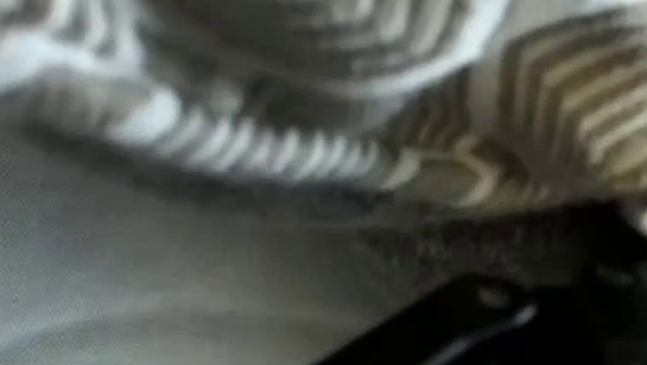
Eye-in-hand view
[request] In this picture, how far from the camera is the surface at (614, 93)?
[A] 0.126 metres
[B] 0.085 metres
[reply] [A] 0.126 metres
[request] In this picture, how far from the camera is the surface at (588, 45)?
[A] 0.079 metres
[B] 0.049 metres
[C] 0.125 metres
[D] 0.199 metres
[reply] [C] 0.125 metres
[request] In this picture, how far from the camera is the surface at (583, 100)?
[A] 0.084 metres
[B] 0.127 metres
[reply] [B] 0.127 metres
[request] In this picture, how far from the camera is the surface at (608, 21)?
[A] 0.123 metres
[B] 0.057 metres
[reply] [A] 0.123 metres
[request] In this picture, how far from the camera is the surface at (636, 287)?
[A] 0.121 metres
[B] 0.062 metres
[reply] [A] 0.121 metres
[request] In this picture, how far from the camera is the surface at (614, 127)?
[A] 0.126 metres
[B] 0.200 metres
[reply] [A] 0.126 metres
